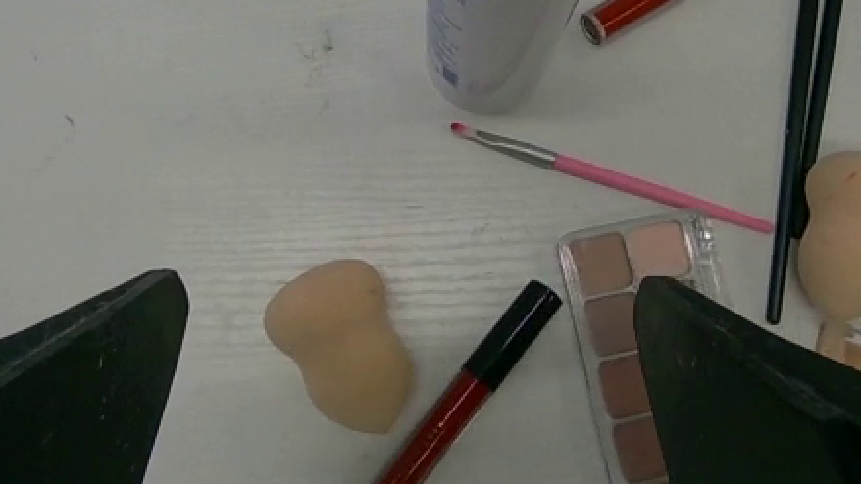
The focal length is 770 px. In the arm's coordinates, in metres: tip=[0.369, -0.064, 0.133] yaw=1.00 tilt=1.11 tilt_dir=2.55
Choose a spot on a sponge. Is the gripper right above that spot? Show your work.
Sponge: at (338, 345)
Spot straight below the gripper: (408, 329)
Gap right in the image: about -0.022 m
Gap up in the image: about -0.007 m
Image right, in the arm's axes = (cos(yaw), sin(yaw)) = (cos(1.00), sin(1.00)) = (0.540, 0.841)
Image up, in the arm's axes = (-sin(yaw), cos(yaw)) = (-0.841, 0.540)
Move = gap right * image right + gap up * image up = -0.022 * (0.540, 0.841) + (-0.007) * (-0.841, 0.540) = (-0.006, -0.022) m
Target = tip + move = (0.369, -0.064) + (-0.006, -0.022) = (0.363, -0.086) m
Distance to move = sqrt((-0.006)^2 + (-0.022)^2) = 0.023 m
Lined up (within 0.02 m)? 0.023 >= 0.02, so no
